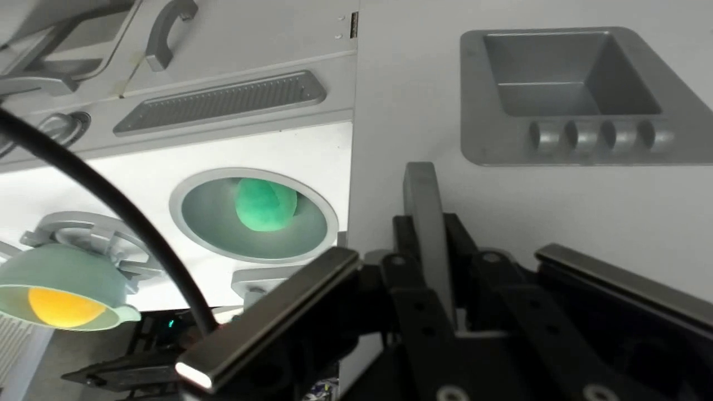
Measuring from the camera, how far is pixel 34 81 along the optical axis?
0.422m

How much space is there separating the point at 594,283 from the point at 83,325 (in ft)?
1.595

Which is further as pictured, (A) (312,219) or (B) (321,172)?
(A) (312,219)

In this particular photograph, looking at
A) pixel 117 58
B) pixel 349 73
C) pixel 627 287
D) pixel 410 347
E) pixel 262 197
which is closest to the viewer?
pixel 410 347

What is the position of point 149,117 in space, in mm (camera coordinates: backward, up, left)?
(-363, 74, 183)

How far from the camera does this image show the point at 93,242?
406 mm

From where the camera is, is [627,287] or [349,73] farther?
[349,73]

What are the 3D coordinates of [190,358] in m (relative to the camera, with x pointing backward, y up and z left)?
(-0.086, -0.033, 0.035)

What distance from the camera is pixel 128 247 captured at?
43.3 cm

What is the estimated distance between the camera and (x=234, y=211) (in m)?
0.443

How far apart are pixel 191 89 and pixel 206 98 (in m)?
0.030

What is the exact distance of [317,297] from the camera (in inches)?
4.27

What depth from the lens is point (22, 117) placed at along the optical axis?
417 mm

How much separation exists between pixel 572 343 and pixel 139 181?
1.216 feet

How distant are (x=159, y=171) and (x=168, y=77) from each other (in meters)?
0.110

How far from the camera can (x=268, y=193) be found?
403 millimetres

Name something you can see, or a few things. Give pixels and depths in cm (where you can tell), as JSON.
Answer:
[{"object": "black cable", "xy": [111, 200]}, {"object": "green plushie", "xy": [266, 205], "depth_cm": 40.6}]

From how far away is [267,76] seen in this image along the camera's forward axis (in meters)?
0.363
